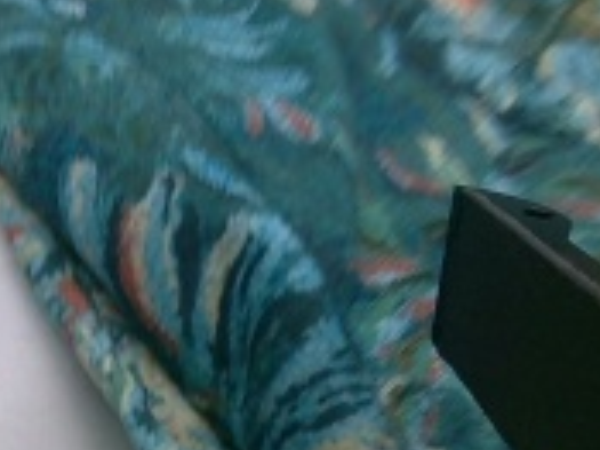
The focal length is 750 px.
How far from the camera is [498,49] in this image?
21.5 cm

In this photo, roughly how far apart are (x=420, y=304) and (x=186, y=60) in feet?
0.24

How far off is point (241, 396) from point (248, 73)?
0.08 meters

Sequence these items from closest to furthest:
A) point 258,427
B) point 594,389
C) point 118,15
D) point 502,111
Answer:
point 594,389
point 258,427
point 118,15
point 502,111

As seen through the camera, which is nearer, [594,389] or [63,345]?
[594,389]

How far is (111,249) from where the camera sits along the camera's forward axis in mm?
123

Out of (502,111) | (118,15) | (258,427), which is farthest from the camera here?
(502,111)

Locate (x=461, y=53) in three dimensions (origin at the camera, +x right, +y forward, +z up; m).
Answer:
(0.041, 0.210, 0.045)

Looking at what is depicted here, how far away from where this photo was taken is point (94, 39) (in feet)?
0.51

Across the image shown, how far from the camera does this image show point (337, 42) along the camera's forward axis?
0.19 m

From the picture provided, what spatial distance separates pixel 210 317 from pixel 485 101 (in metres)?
0.11

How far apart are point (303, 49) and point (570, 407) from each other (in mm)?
123

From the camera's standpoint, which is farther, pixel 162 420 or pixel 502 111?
pixel 502 111

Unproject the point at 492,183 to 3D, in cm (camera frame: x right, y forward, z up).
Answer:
(4.1, 18.0, 0.9)

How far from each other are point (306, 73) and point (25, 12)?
0.07 m

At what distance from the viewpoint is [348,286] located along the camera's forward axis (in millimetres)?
148

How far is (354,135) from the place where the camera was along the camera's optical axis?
174 mm

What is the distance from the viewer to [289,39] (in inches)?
7.45

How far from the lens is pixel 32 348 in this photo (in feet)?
0.41

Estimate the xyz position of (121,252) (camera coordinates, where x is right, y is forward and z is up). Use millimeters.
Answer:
(-30, 123, -5)

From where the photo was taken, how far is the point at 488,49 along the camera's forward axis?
214mm

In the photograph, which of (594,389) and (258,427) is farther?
(258,427)
